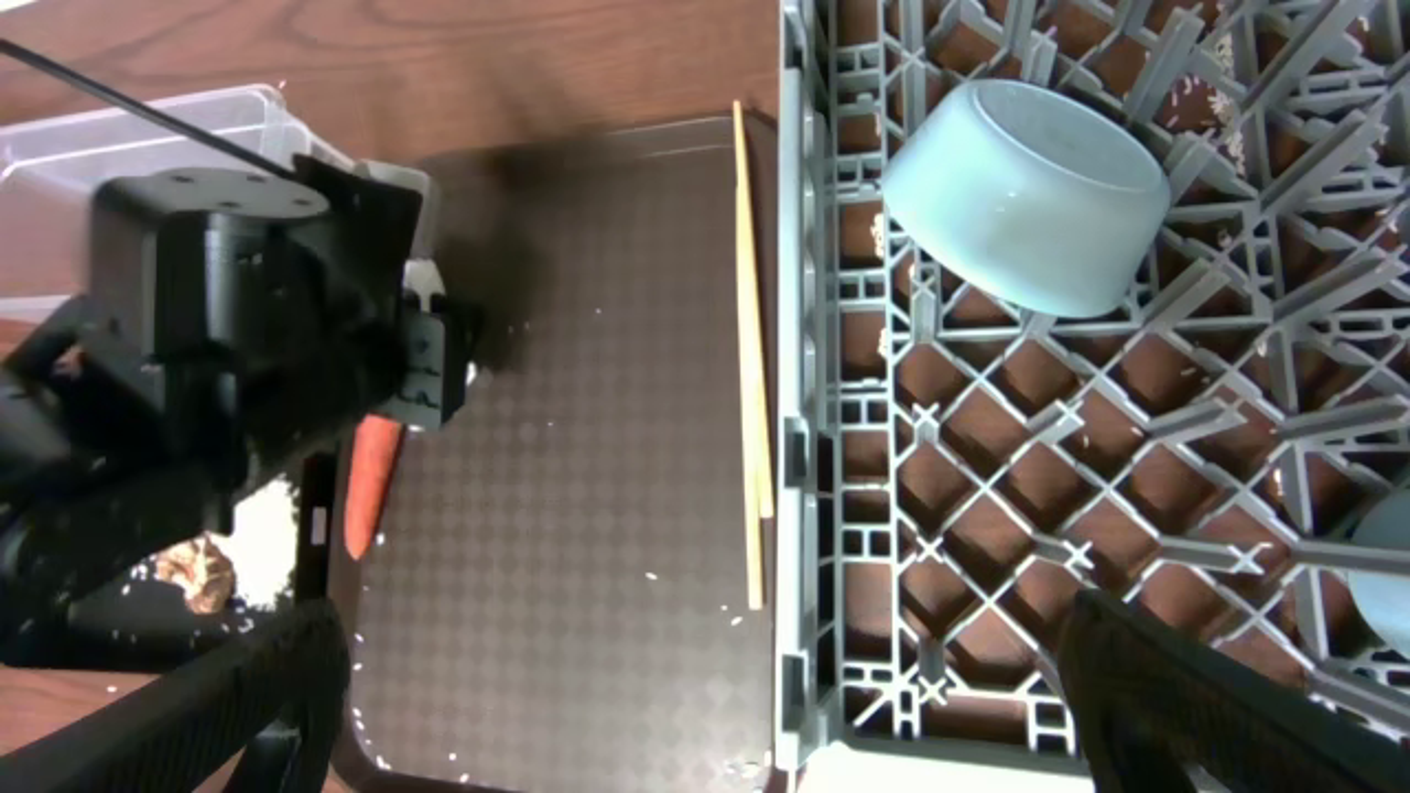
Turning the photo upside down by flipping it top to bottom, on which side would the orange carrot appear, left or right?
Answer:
left
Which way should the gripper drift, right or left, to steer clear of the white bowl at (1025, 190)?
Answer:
left
